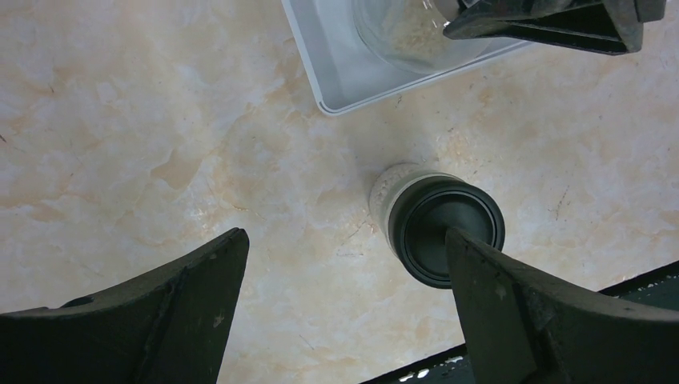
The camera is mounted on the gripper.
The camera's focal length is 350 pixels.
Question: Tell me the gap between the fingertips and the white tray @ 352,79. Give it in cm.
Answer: 17.0

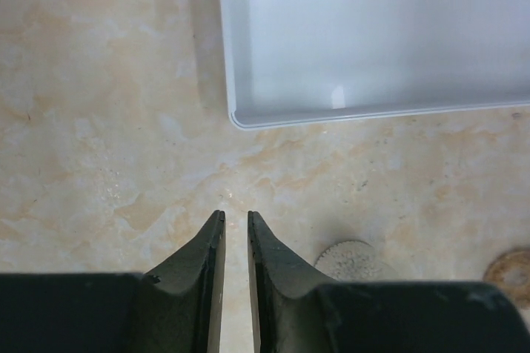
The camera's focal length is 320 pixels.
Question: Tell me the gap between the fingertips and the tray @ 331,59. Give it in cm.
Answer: 16.1

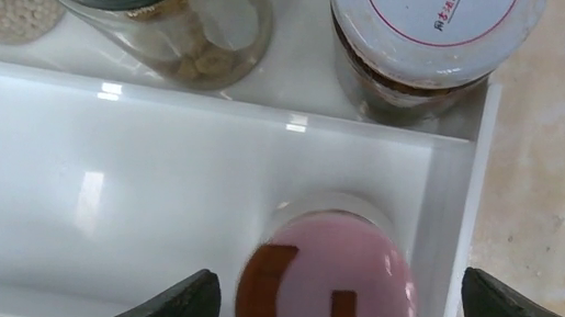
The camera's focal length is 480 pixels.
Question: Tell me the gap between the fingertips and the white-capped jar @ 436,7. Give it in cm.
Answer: 8.4

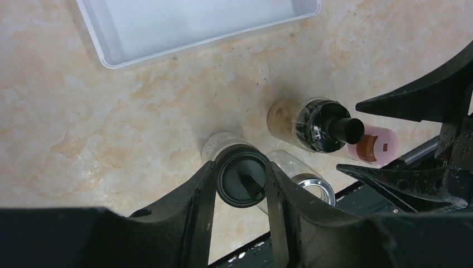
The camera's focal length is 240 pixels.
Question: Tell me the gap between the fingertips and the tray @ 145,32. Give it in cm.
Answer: 23.2

